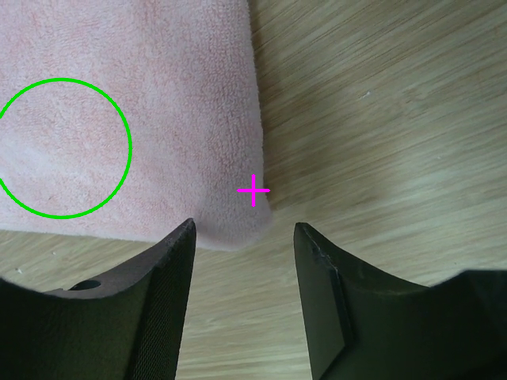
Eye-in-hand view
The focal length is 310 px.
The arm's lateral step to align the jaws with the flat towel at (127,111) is 6 cm to the left.
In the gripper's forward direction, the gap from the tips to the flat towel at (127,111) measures 4 cm.
